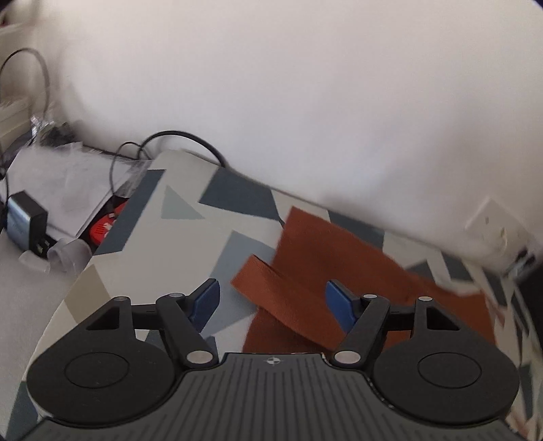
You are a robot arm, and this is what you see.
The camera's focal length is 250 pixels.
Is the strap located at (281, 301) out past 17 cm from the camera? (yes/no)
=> Yes
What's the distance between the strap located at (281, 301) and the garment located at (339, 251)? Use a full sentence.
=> Between the strap located at (281, 301) and the garment located at (339, 251), the distance is 11.4 cm.
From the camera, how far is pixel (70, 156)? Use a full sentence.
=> The z-distance from the camera to pixel (70, 156) is 26.5 cm.
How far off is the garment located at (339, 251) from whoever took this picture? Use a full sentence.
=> The garment located at (339, 251) has a depth from the camera of 30.7 cm.
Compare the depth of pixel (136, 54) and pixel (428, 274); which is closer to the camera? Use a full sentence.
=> Depth-wise, of pixel (136, 54) and pixel (428, 274), the nearer is pixel (136, 54).
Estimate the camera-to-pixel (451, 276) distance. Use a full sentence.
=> Relative to the camera, pixel (451, 276) sits at a depth of 39.2 cm.
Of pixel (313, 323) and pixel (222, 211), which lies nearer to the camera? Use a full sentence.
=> For pixel (313, 323) versus pixel (222, 211), closer to the camera is pixel (313, 323).
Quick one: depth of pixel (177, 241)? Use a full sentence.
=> Relative to the camera, pixel (177, 241) sits at a depth of 26.5 cm.
